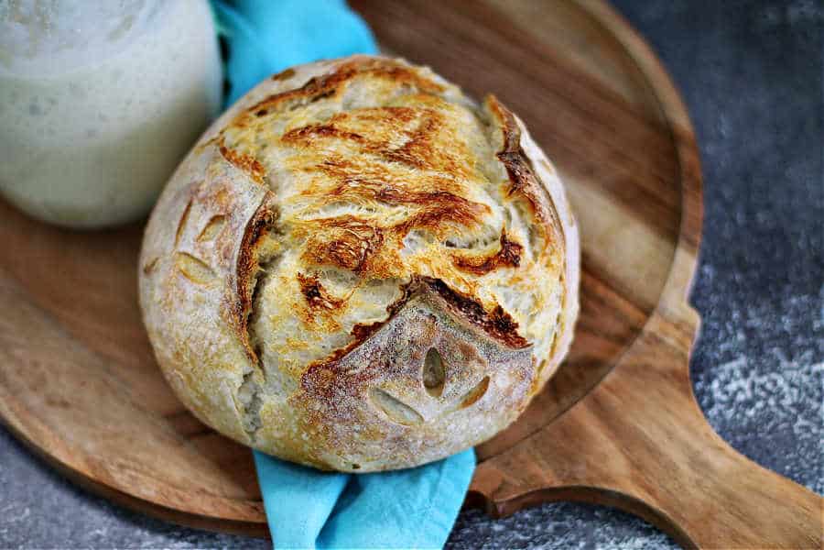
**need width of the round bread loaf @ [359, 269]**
0.200 m

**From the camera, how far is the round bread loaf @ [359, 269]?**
It's roughly 0.629 m from the lens.

